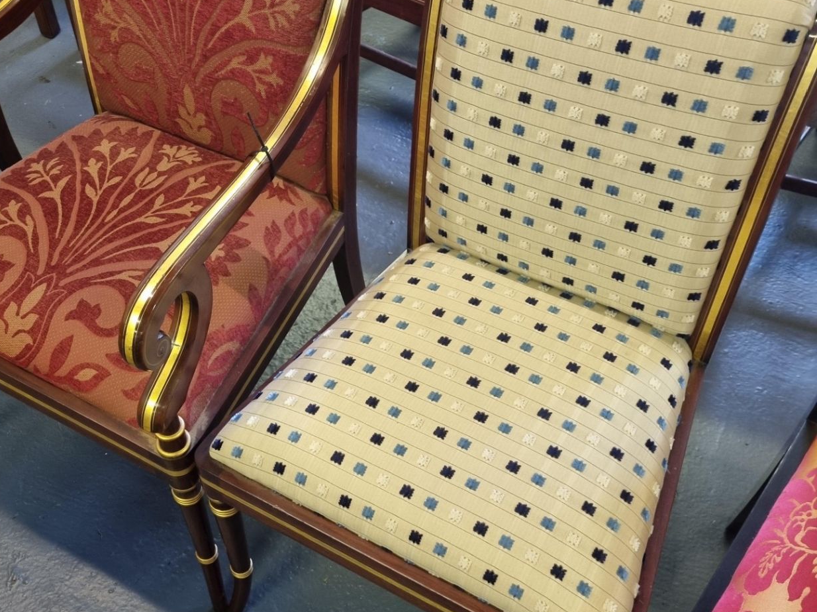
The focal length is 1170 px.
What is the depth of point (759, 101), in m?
1.324
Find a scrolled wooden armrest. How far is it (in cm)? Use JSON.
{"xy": [230, 205], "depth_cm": 145.8}
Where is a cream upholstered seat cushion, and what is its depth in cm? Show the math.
Location: (479, 438)
Opposite edges: (285, 369), (655, 503)
Size in pixels = sqrt((655 - 285)^2 + (503 - 369)^2) = 394 px
True size ≈ 48.8 cm
Depth = focal length * true size / size in pixels = 1170 * 48.8 / 394 = 144.9 cm
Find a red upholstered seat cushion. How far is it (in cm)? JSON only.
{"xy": [96, 256], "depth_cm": 164.5}
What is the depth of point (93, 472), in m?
1.994
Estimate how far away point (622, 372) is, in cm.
150.6
